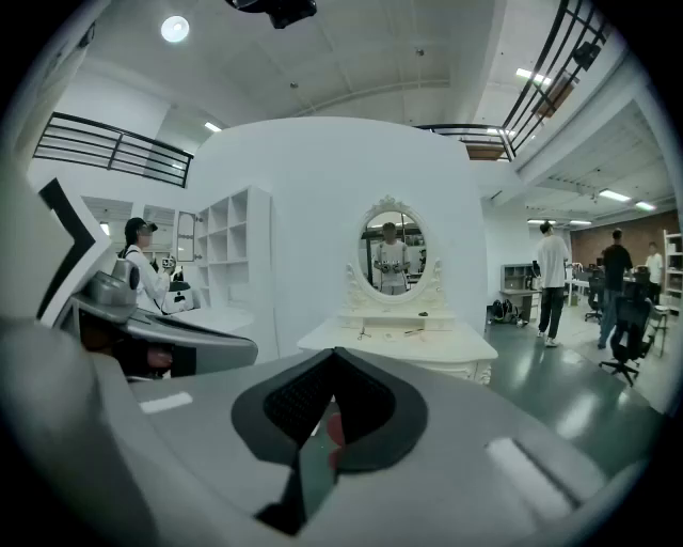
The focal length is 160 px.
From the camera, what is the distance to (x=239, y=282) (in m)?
1.540

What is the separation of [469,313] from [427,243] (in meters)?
0.543

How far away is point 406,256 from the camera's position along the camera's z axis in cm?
103.0

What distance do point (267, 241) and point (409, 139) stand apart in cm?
143.8

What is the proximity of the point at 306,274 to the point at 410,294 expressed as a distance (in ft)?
2.604

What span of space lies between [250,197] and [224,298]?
3.746 feet

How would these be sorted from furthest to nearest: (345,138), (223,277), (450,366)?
(223,277), (345,138), (450,366)

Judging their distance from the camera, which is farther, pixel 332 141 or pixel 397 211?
pixel 332 141

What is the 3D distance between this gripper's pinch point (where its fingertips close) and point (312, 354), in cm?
1.4

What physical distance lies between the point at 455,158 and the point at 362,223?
83.7 centimetres

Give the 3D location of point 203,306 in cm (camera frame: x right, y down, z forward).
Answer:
(-159.9, 43.4, 156.6)

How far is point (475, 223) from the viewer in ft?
2.767

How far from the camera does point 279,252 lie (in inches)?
54.54

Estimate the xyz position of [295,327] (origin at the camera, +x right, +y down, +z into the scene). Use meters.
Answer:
(-0.377, 0.510, 1.351)

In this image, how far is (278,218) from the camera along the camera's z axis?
4.506 feet

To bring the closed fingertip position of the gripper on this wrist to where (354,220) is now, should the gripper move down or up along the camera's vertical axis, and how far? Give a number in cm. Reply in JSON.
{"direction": "up", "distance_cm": 40.4}

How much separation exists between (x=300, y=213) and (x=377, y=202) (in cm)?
63.1

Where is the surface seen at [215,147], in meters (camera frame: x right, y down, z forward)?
(-1.776, -1.762, 1.655)

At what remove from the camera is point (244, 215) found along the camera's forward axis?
1391 millimetres

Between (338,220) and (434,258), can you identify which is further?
(338,220)

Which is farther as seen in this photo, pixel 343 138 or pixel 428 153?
pixel 343 138

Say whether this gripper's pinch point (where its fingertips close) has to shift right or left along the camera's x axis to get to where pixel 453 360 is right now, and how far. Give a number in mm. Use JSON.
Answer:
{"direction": "right", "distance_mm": 505}

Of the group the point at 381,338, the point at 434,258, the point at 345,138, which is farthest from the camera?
the point at 345,138

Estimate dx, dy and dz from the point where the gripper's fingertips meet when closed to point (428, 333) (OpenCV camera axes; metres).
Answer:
(0.512, 0.305, 0.687)

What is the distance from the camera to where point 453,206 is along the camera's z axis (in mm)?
882

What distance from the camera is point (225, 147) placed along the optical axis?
5.215 feet

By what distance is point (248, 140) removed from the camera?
146.2 centimetres
